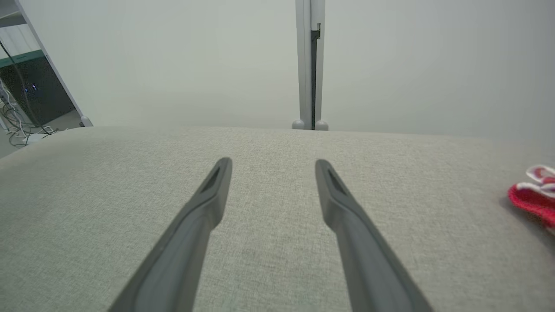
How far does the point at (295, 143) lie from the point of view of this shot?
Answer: 32.9 cm
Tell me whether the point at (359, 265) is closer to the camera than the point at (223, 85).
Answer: yes
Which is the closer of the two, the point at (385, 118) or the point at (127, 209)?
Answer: the point at (127, 209)
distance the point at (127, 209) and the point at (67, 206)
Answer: 8.9 cm
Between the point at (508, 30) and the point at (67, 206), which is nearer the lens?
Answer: the point at (67, 206)
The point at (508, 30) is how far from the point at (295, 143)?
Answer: 51.9 cm
